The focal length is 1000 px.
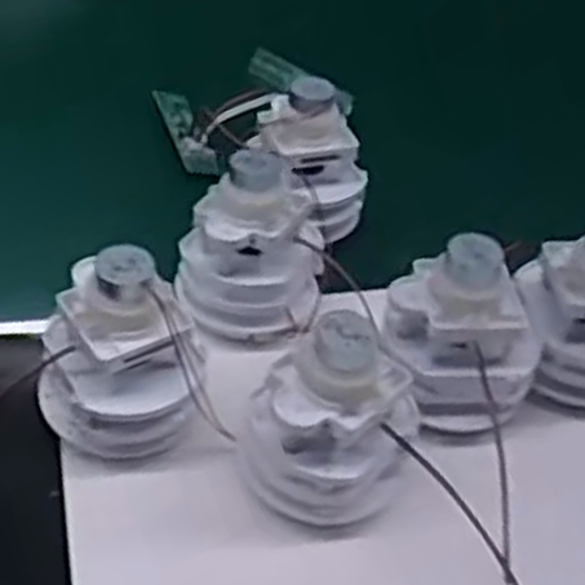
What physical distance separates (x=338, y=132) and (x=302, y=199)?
0.212 feet

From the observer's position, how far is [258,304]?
46.6cm

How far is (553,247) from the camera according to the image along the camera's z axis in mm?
472

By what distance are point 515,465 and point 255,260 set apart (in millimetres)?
209

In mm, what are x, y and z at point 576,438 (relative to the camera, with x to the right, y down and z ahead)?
(150, 77, 542)

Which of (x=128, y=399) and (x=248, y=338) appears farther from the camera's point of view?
(x=248, y=338)

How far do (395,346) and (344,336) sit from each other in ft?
0.240

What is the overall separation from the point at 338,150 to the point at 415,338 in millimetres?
127

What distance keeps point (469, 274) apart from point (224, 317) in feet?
0.394

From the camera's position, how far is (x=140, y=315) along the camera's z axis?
1.297 feet

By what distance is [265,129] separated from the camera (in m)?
0.526

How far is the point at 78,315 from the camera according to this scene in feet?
1.328

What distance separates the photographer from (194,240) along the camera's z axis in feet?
1.548

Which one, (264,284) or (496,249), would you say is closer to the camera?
(496,249)

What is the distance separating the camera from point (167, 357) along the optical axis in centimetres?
41.7

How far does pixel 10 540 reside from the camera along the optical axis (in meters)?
0.392

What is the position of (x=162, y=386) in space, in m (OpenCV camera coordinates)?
(-0.054, 0.039, 0.411)

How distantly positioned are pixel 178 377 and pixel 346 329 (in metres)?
0.077

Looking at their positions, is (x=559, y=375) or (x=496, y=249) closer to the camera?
(x=496, y=249)

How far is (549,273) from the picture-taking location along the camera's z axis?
468mm

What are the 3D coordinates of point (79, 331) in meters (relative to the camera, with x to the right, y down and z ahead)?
(-0.086, 0.015, 0.398)
